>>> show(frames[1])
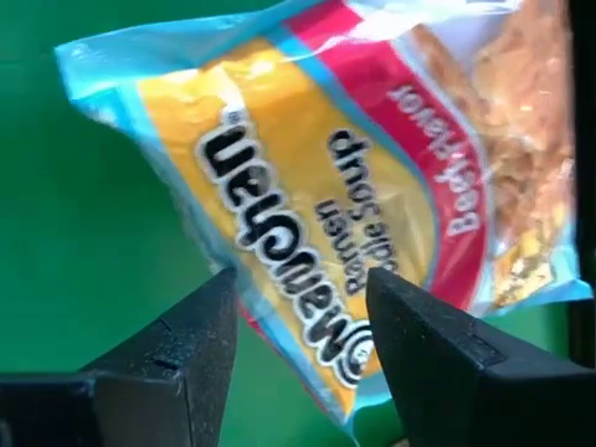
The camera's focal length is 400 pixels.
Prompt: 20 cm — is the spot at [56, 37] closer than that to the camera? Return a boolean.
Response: True

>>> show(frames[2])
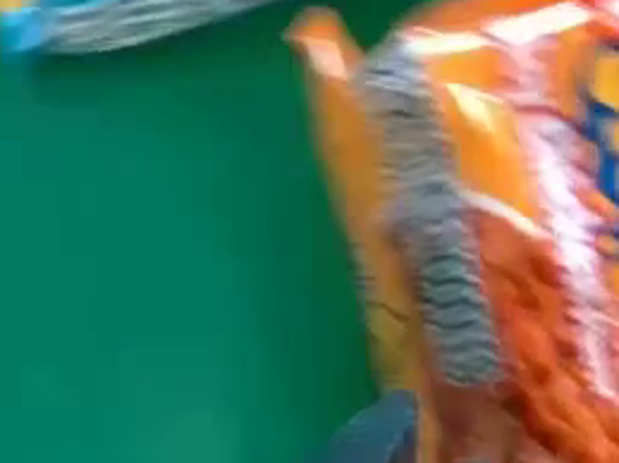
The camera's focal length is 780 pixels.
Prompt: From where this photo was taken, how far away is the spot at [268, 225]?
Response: Approximately 18.8 cm.

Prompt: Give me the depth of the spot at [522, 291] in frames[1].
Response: Around 14.4 cm.

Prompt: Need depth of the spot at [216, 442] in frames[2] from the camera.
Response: It's 18.0 cm away.

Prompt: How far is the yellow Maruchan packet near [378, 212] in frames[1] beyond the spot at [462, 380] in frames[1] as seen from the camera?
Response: 4.4 cm.

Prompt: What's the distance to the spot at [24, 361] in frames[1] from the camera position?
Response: Roughly 12.1 cm.

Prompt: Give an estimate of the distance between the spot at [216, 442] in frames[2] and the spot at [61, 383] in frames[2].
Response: About 3.8 cm, straight-line.

